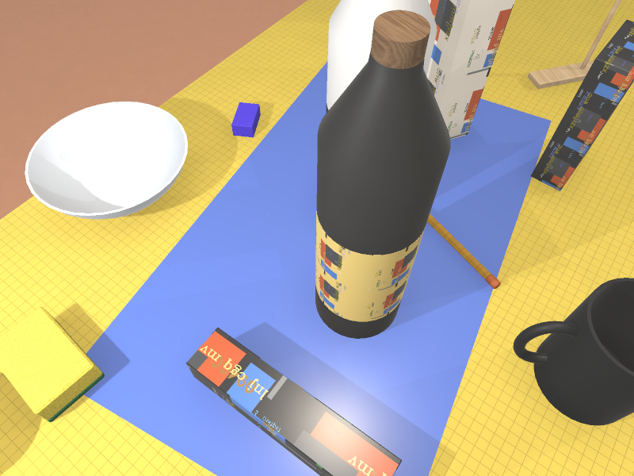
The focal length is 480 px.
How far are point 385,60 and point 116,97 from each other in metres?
1.83

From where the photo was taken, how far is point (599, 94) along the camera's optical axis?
1.612 ft

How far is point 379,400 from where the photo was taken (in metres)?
0.45

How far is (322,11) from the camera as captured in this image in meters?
0.82

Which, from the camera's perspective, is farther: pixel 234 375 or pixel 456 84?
pixel 456 84

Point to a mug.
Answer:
(583, 358)

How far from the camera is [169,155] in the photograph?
0.60 meters

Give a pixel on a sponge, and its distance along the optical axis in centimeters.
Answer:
[46, 365], 43.5 centimeters

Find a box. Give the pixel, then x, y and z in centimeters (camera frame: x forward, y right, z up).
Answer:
(589,109), at (50.8, 28.7, 13.5)

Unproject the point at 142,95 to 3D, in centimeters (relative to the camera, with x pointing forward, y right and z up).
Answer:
(184.9, -67.1, 54.6)

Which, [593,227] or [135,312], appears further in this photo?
[593,227]

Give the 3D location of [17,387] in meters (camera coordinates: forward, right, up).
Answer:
(0.423, -0.263, -0.131)

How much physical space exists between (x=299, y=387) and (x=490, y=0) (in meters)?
0.42

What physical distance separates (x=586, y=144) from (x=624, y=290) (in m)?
0.20

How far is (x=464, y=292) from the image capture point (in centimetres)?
51.6

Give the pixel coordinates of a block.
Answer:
(246,120)

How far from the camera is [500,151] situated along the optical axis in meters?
0.64

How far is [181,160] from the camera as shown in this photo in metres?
0.57

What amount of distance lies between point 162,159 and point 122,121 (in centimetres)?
7.4

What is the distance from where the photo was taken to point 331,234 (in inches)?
14.22

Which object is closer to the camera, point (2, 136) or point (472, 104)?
point (472, 104)
